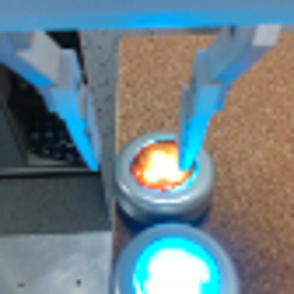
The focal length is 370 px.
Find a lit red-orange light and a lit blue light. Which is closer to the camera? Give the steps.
Lit red-orange light: pixel (162, 169), depth ~ 23.1 cm
Lit blue light: pixel (176, 264), depth ~ 19.4 cm
Compare the depths: 19.4 < 23.1
Closer: lit blue light
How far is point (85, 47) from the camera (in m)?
1.037
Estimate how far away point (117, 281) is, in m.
0.190
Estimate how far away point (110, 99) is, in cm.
118.1
